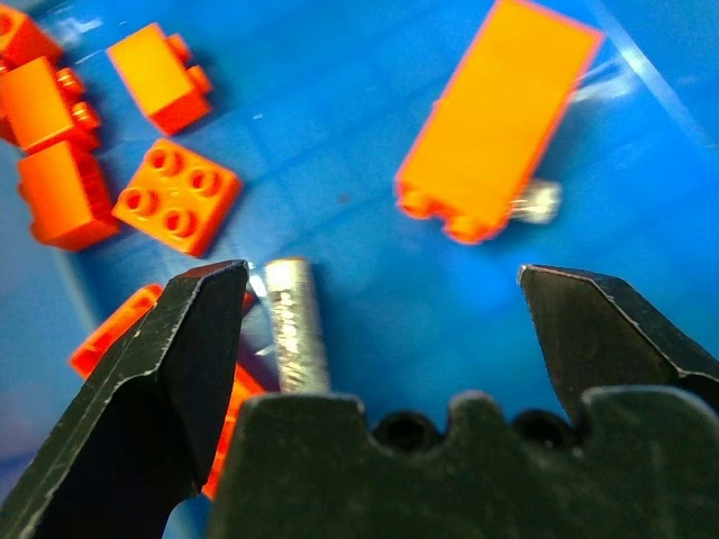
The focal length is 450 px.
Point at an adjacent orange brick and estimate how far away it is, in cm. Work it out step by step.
Pixel: (178, 199)
Edges: (135, 174), (221, 220)
Span in the image = √((221 - 135)² + (220 - 174)²) = 98 px
True span ≈ 3.1 cm
Depth = focal length · true span / span in the image = 450 · 3.1 / 98 = 14.2 cm
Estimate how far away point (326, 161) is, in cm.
15.1
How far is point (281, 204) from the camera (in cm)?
14.8
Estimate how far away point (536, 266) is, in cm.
10.1
